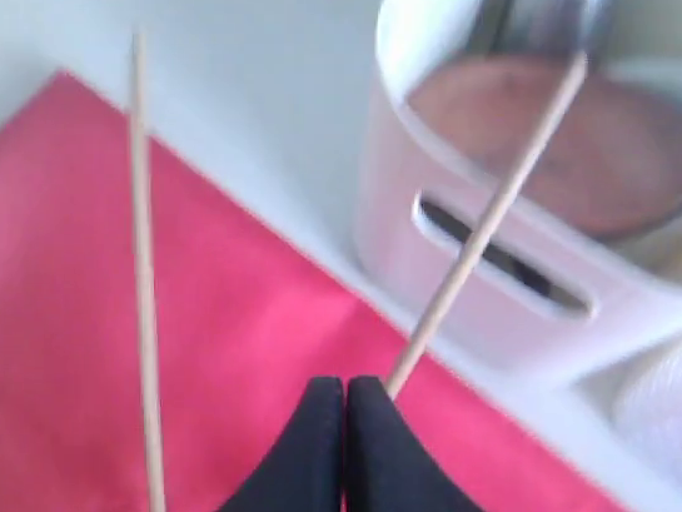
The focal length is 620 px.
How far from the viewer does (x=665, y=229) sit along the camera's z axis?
0.885 ft

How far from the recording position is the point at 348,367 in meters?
0.322

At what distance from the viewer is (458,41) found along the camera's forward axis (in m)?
0.369

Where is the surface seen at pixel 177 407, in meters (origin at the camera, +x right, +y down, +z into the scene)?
(-0.081, 0.074, 0.306)

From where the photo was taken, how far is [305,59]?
1.320ft

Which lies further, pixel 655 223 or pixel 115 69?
pixel 115 69

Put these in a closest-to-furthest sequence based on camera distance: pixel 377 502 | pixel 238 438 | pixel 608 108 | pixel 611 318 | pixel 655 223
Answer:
pixel 377 502, pixel 611 318, pixel 655 223, pixel 238 438, pixel 608 108

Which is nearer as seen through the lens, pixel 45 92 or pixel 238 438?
pixel 238 438

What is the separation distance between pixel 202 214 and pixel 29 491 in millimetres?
157

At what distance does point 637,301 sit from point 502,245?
0.050 m

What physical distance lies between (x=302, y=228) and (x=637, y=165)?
17.7 centimetres

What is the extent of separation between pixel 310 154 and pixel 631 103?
0.596ft

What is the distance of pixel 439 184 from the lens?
227mm

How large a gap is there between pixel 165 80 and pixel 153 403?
197 millimetres

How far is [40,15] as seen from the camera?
1.278 feet

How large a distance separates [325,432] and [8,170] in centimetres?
31.5

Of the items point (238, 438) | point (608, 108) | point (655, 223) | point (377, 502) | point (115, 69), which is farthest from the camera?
point (115, 69)

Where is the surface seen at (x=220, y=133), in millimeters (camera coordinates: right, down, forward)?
(-72, -74, 372)

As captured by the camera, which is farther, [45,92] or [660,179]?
[45,92]

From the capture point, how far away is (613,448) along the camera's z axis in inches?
12.95

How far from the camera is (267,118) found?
38.0 centimetres

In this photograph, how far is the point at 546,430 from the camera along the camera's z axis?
0.328 metres

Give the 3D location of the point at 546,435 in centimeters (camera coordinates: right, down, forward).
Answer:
(10.8, 9.4, 32.7)
